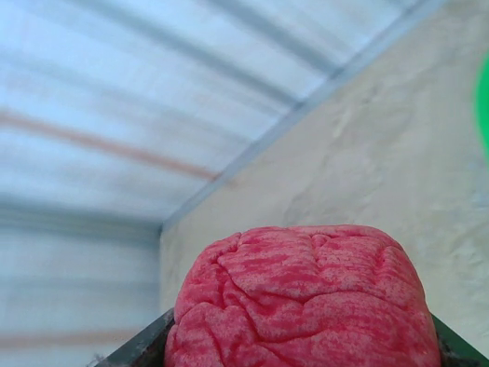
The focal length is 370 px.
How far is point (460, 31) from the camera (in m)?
0.385
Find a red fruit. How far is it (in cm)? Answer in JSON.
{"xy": [303, 328], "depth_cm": 7.4}
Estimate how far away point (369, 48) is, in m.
0.500
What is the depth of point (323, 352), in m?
0.070
